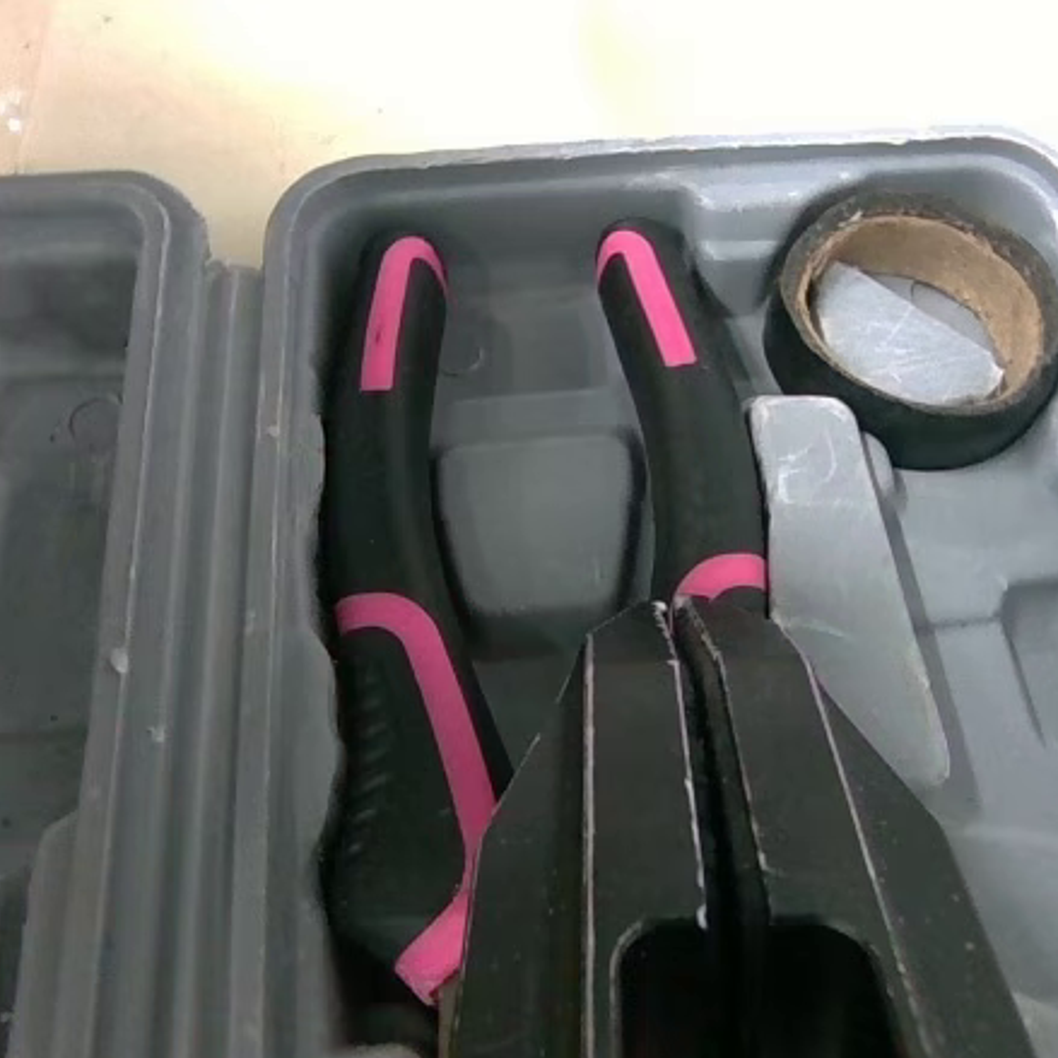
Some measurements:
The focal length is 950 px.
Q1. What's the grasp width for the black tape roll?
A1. I'd say 0.041 m.

